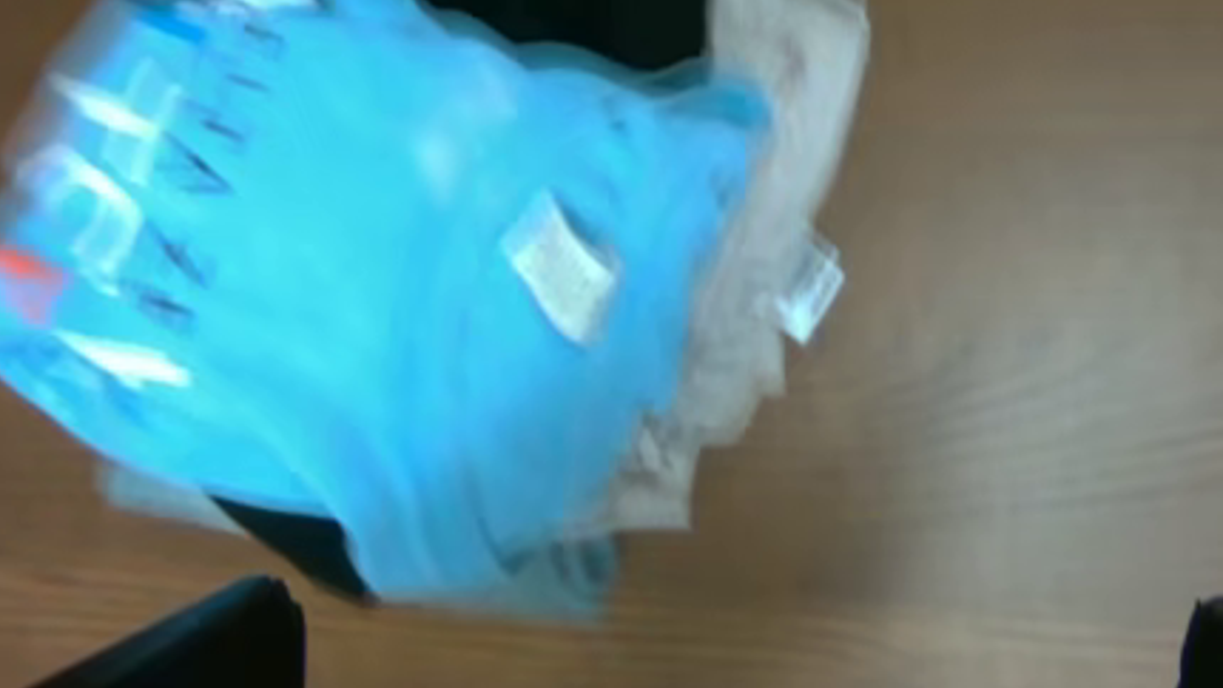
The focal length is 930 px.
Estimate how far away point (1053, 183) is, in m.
0.40
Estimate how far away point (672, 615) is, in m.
0.40
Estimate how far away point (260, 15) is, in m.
0.28
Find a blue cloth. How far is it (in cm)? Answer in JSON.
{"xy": [285, 339], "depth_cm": 27.7}
